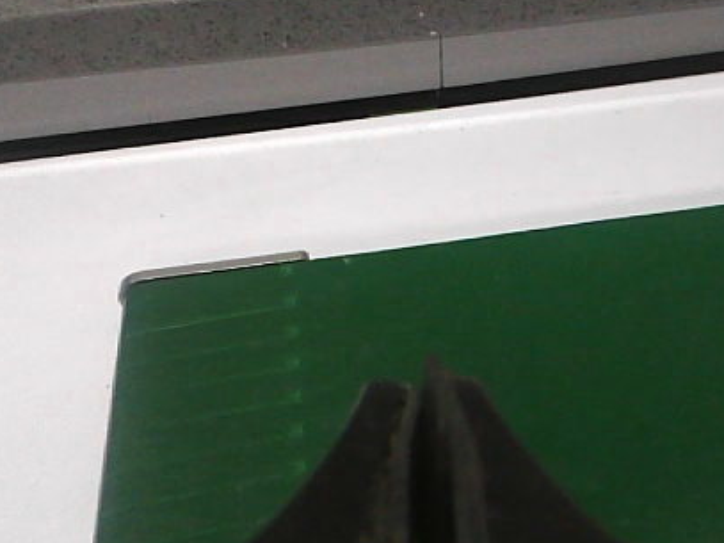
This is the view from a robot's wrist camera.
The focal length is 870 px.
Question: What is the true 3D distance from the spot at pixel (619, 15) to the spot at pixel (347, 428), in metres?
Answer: 0.452

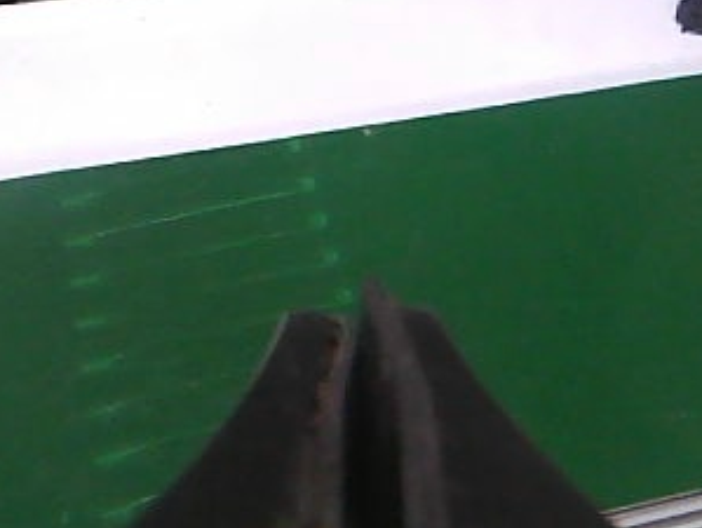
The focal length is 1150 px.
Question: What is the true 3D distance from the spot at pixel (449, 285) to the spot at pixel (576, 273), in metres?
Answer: 0.040

